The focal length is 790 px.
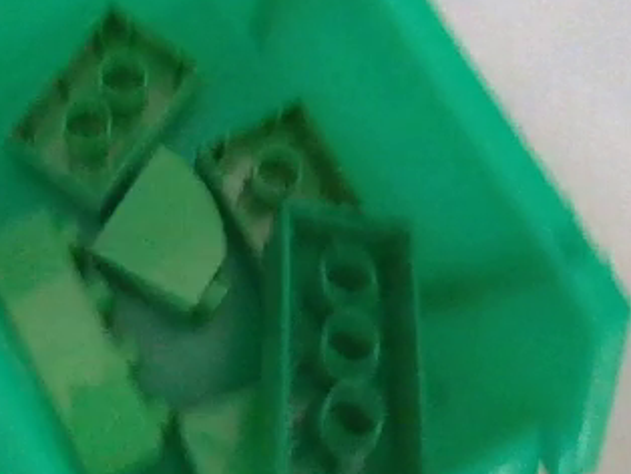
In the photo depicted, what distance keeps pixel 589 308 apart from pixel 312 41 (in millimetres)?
90

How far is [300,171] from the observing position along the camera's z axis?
207 mm

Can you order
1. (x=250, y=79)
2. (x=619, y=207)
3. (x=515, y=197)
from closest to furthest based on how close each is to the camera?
(x=515, y=197)
(x=250, y=79)
(x=619, y=207)

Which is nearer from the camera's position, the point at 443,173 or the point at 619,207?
the point at 443,173

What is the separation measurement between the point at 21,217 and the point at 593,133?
17.5cm

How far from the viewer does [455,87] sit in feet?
0.54

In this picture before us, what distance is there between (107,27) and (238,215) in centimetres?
6.1

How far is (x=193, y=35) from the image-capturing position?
0.23 meters

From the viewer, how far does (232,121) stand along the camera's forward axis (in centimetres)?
22.8

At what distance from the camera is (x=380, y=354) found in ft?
0.58

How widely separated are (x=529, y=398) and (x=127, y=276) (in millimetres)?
100

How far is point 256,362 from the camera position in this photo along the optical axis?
215 millimetres

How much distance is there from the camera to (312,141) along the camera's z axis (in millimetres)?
210

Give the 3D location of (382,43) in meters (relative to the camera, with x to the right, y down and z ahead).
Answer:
(0.014, -0.041, 0.172)

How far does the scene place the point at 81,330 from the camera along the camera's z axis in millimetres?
177

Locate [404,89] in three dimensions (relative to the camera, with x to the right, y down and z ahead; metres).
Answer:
(0.018, -0.032, 0.174)

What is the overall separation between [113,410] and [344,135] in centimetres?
9.1

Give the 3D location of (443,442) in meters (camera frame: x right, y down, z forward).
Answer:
(0.031, 0.051, 0.201)

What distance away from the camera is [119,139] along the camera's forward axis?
202mm

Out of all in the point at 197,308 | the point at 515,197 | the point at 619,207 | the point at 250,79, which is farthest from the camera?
the point at 619,207

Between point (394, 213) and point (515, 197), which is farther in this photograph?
point (394, 213)

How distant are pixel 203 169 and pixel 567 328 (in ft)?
0.30

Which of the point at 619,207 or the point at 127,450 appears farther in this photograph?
the point at 619,207
